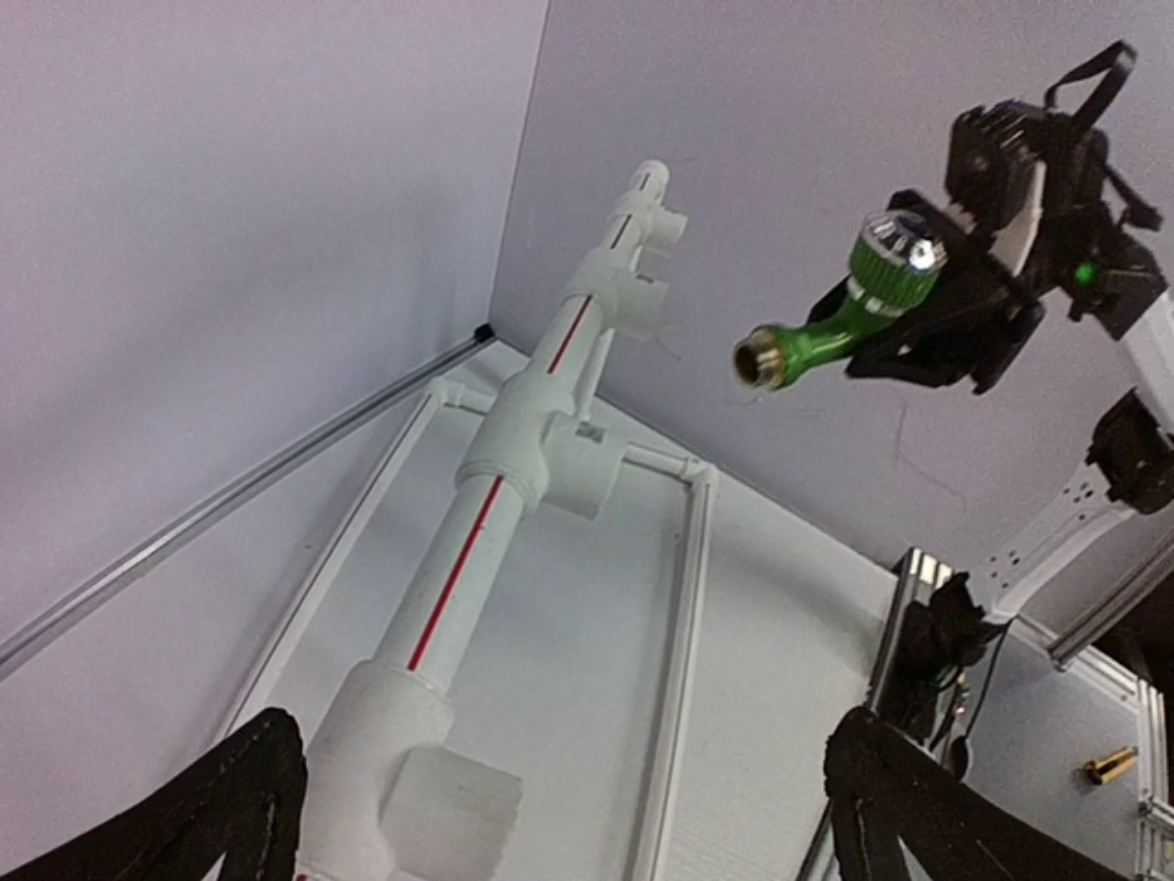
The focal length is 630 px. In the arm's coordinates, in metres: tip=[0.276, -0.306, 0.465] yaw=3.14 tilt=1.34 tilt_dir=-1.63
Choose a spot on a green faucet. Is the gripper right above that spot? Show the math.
Green faucet: pixel (830, 327)
Where the gripper would land: (517, 834)
Gap right in the picture: about 0.113 m
Gap up in the picture: about 0.181 m
Picture right, in the arm's axes = (cos(yaw), sin(yaw)) = (cos(3.14), sin(3.14)) = (-1.000, 0.002)
Picture up, in the arm's axes = (-sin(yaw), cos(yaw)) = (-0.002, -1.000)
Move = gap right * picture right + gap up * picture up = 0.113 * (-1.000, 0.002) + 0.181 * (-0.002, -1.000) = (-0.113, -0.181) m
Goal = tip + move = (0.276, -0.306) + (-0.113, -0.181) = (0.163, -0.487) m
Distance to move = sqrt((-0.113)^2 + (-0.181)^2) = 0.213 m
Lined up (within 0.02 m)? 0.213 >= 0.02, so no
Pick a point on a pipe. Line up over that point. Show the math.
Pipe: pixel (481, 505)
Where the gripper would land: (517, 834)
Gap right in the picture: about -0.018 m
Gap up in the picture: about 0.111 m
Picture right, in the arm's axes = (cos(yaw), sin(yaw)) = (cos(3.14), sin(3.14)) = (-1.000, 0.002)
Picture up, in the arm's axes = (-sin(yaw), cos(yaw)) = (-0.002, -1.000)
Move = gap right * picture right + gap up * picture up = -0.018 * (-1.000, 0.002) + 0.111 * (-0.002, -1.000) = (0.018, -0.111) m
Goal = tip + move = (0.276, -0.306) + (0.018, -0.111) = (0.294, -0.417) m
Distance to move = sqrt(0.018^2 + (-0.111)^2) = 0.112 m
Lined up before the move (within 0.02 m)? 0.112 >= 0.02, so no
